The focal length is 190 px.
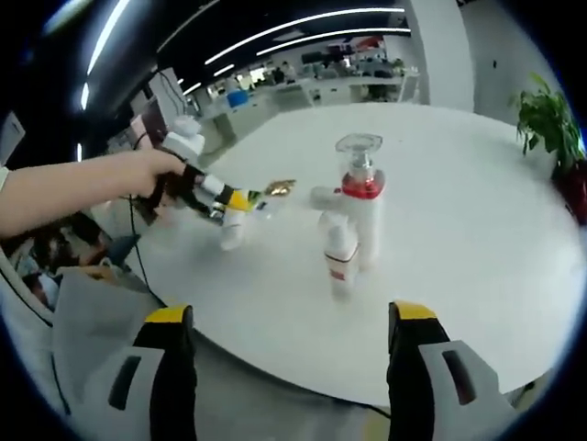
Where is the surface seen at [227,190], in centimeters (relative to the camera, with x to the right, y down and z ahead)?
(-9.8, -4.8, 29.0)

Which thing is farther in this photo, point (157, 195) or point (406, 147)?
point (406, 147)

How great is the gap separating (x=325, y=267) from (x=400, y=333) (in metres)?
0.200

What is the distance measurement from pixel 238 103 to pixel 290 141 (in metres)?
2.653

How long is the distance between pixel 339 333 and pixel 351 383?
0.064 m

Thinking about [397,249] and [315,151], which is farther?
[315,151]

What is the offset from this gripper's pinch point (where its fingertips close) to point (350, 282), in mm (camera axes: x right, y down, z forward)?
(56, 12, 73)

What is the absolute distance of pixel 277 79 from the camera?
426.8cm

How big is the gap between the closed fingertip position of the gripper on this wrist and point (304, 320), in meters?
0.111

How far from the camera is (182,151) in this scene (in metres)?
0.242

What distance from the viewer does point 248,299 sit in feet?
0.852

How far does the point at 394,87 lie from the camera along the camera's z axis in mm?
2320

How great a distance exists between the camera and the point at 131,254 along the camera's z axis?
45.4 centimetres

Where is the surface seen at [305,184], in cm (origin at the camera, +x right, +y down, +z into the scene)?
(3.4, -8.3, 42.9)

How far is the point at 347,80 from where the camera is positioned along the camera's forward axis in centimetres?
221.2

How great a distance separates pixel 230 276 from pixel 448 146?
0.640 metres

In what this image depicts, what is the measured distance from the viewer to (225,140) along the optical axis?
334.4cm

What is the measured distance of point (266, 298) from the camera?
0.255m

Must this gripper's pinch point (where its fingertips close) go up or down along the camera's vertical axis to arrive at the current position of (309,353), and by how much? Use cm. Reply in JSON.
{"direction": "down", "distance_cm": 9.5}

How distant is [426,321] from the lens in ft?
0.212

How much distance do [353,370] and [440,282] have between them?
154 millimetres

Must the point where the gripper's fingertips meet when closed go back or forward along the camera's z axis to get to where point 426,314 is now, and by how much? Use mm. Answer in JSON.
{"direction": "back", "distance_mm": 58}

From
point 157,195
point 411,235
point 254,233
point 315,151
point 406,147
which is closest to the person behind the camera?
point 157,195

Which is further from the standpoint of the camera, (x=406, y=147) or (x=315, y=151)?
(x=315, y=151)

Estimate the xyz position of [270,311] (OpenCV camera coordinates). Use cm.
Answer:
(-2.7, 12.0, 23.8)

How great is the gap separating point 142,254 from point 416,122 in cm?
102.3

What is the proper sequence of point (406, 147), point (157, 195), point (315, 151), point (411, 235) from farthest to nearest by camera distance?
1. point (315, 151)
2. point (406, 147)
3. point (411, 235)
4. point (157, 195)
